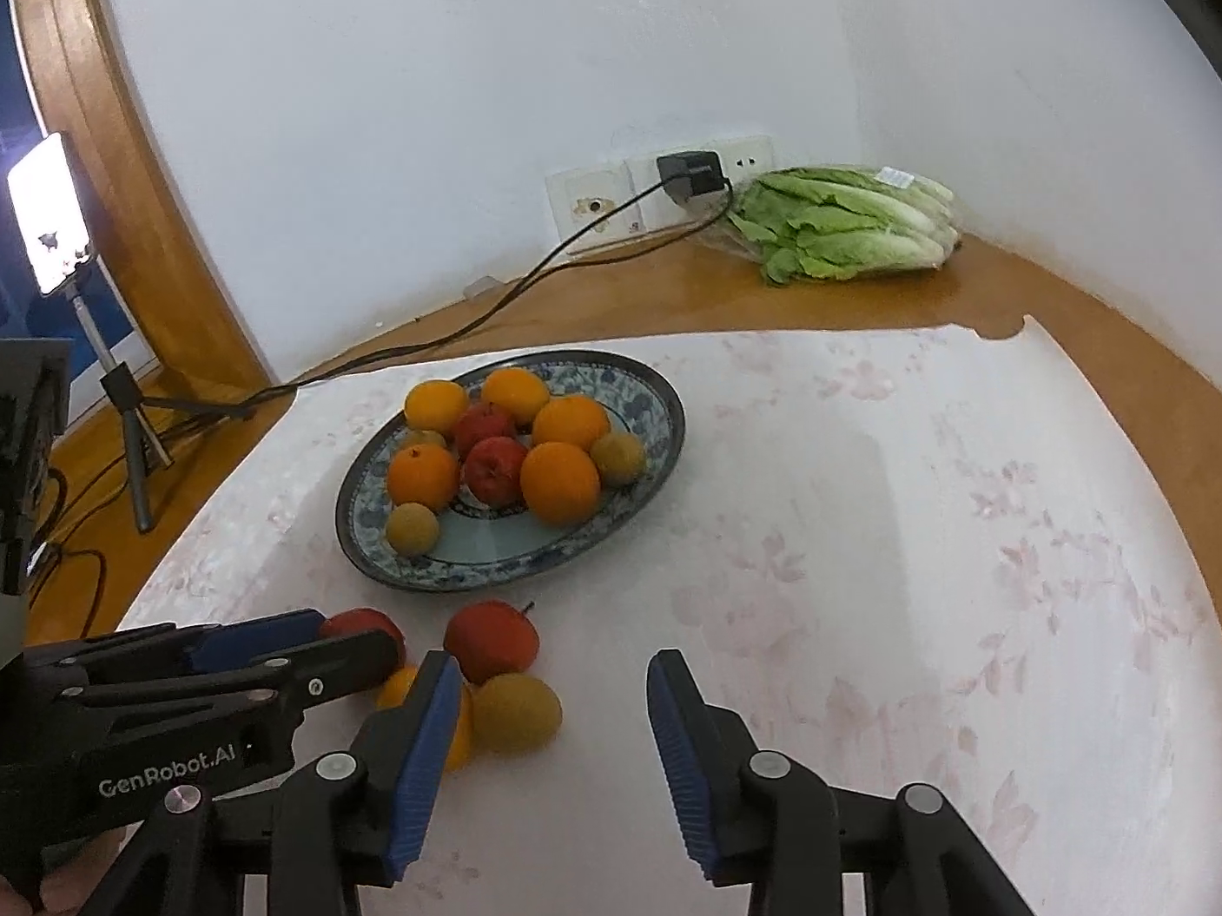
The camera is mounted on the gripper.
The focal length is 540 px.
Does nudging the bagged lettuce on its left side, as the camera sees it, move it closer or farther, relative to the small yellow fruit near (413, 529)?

farther

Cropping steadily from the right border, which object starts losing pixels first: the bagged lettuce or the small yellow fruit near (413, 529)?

the bagged lettuce

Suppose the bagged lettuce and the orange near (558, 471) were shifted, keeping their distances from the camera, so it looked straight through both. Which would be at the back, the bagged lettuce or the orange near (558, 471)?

the bagged lettuce

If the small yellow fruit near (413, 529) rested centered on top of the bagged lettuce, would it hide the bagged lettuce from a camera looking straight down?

no

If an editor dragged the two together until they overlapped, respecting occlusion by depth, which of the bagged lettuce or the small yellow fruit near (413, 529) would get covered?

the bagged lettuce

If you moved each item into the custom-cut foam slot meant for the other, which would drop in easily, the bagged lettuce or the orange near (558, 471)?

the orange

